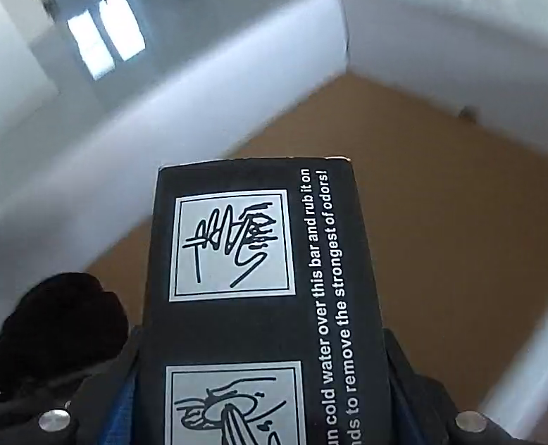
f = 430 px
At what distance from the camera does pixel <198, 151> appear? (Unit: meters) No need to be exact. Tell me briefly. The depth of pixel <198, 151> is 0.37 meters.
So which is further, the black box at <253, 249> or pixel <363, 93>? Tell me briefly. Of the two, the black box at <253, 249> and pixel <363, 93>, the farther is pixel <363, 93>.
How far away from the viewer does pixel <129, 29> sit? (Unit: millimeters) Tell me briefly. Pixel <129, 29> sits 2014 millimeters from the camera.
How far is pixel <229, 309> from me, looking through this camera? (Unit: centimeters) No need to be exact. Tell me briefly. From where the picture was taken, pixel <229, 309> is about 10 centimeters away.
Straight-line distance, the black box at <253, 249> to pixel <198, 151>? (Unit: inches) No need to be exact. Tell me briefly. The vector from the black box at <253, 249> to pixel <198, 151> has a length of 11 inches.
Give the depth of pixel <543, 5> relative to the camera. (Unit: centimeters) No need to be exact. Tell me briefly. Pixel <543, 5> has a depth from the camera of 142 centimeters.
